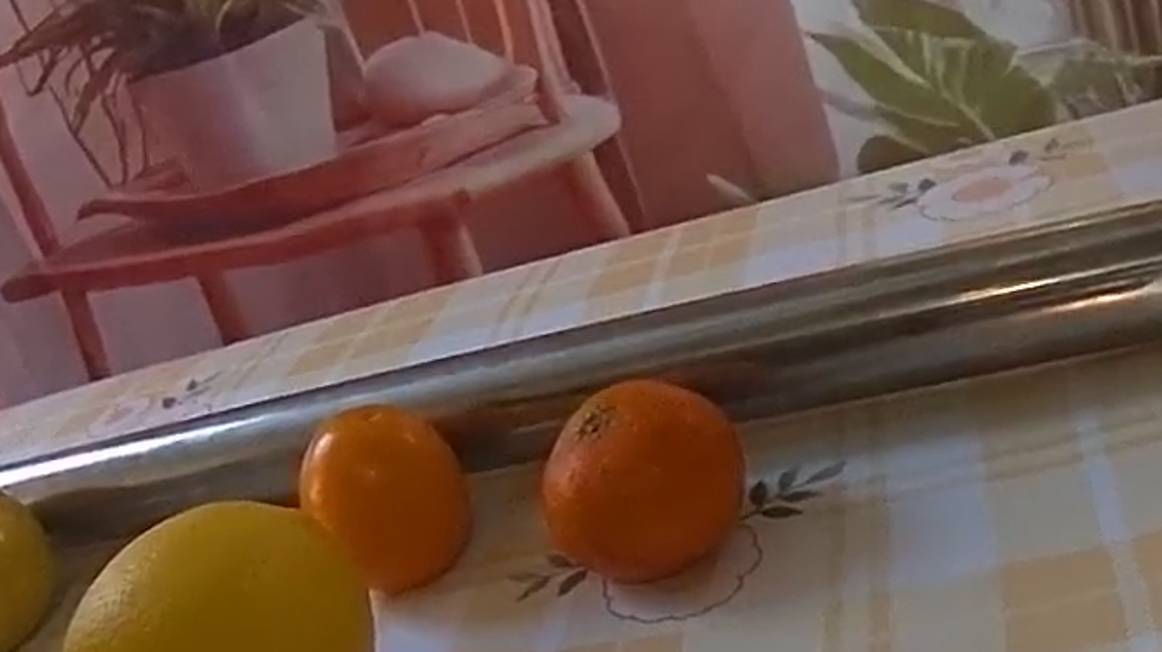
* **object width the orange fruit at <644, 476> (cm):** 3.8
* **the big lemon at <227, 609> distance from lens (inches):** 8.5
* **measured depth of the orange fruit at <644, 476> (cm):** 24.5
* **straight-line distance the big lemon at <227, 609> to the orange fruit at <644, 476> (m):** 0.080
